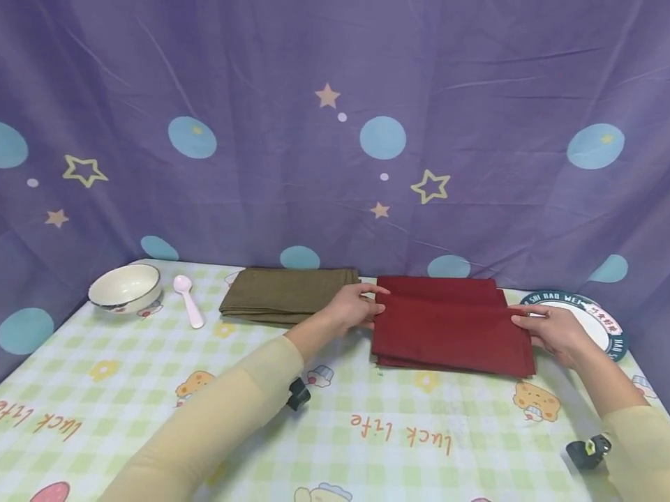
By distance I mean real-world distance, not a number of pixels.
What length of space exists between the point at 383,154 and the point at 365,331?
1.100 feet

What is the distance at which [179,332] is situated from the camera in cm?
61.0

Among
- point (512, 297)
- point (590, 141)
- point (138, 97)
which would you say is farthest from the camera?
point (512, 297)

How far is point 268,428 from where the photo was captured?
469 millimetres

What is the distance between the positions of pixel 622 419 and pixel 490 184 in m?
0.392

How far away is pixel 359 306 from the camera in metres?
0.505

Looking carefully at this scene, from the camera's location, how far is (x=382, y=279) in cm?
68.1

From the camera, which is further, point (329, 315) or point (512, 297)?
point (512, 297)

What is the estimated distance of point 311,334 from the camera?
46.2cm

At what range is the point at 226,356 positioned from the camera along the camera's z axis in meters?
0.567

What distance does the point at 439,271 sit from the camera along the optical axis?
26.24 inches

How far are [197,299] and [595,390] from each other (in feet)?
2.160

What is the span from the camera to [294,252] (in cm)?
70.1

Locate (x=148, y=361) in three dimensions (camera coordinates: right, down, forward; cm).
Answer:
(-29.9, 19.8, 56.3)

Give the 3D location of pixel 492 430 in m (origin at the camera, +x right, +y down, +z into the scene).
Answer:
(0.220, 0.280, 0.448)

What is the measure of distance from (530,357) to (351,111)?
50.6 cm

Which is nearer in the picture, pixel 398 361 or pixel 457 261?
pixel 398 361

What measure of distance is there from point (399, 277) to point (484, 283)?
0.171 meters

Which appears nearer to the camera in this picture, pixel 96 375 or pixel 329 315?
pixel 329 315

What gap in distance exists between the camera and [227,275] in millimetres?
728

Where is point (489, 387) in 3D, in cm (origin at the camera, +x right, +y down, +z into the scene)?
(23.9, 23.5, 49.6)

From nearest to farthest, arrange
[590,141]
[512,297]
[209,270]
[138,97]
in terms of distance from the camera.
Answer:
[590,141] → [138,97] → [512,297] → [209,270]

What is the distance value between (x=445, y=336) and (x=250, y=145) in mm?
465
